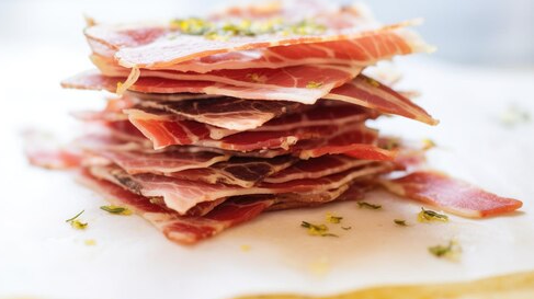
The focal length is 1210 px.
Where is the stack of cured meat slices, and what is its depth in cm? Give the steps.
Location: (250, 116)
Opposite edges: (30, 152), (520, 205)
Size in pixels = sqrt((520 - 30)^2 + (205 - 152)^2) = 493 px
Actual size: about 12.0 cm
Distance = focal length * actual size / size in pixels = 1210 * 12.0 / 493 = 29.5 cm
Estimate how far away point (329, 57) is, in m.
0.295
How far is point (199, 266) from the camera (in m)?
0.267
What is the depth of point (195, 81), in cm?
29.0
